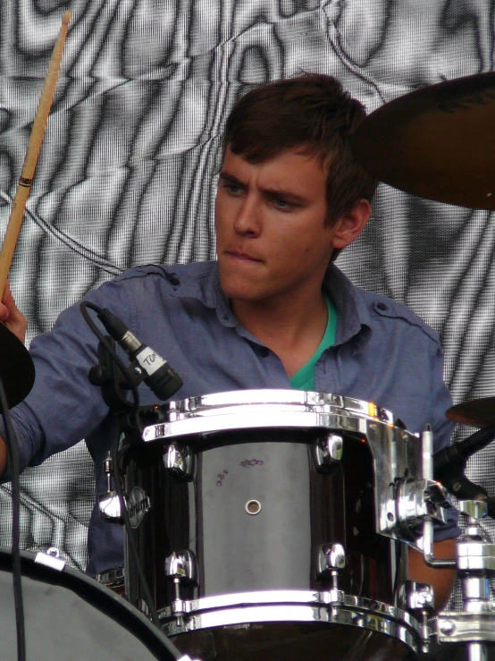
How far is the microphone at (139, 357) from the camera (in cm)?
900.8
